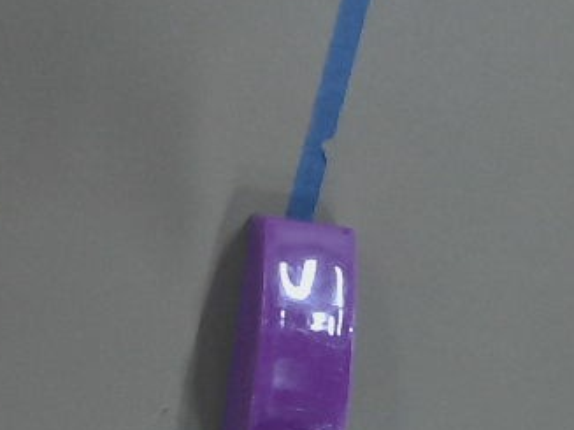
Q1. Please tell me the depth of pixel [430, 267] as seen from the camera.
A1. Around 29.2 centimetres.

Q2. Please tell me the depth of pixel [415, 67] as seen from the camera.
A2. Around 28.6 centimetres.

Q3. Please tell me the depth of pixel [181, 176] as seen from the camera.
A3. Around 26.8 centimetres.

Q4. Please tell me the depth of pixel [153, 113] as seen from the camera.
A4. Around 26.5 centimetres.

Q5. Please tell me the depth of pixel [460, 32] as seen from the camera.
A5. Around 29.0 centimetres.

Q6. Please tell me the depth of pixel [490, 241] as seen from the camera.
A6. Around 29.7 centimetres.

